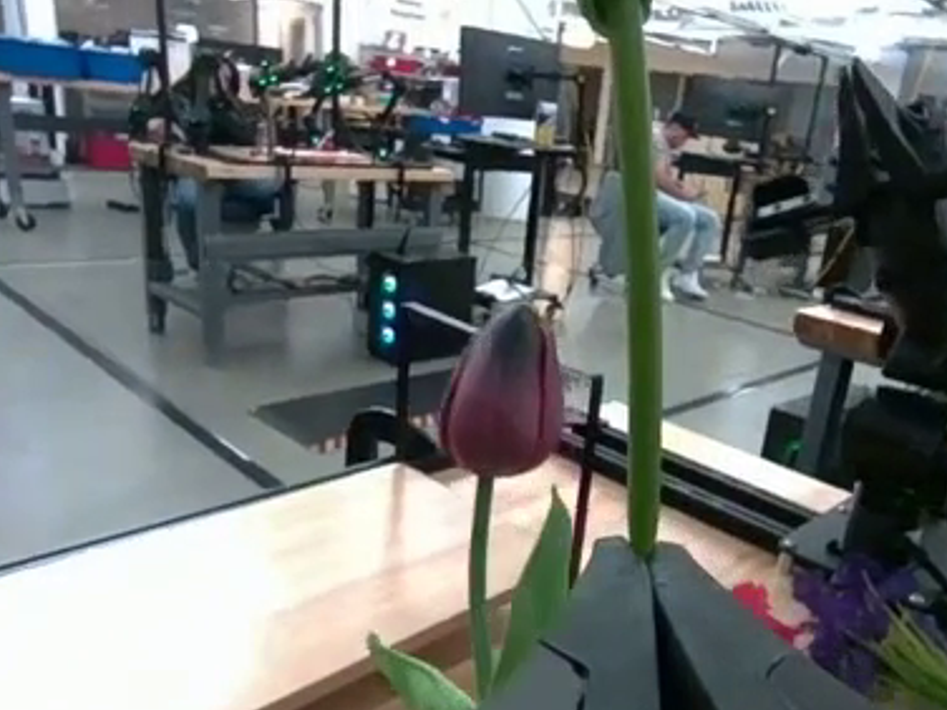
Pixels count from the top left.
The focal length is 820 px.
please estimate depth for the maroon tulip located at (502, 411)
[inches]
around 8.5 inches

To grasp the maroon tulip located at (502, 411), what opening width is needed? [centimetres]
around 3.1 centimetres

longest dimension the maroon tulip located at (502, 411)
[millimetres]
around 45 millimetres

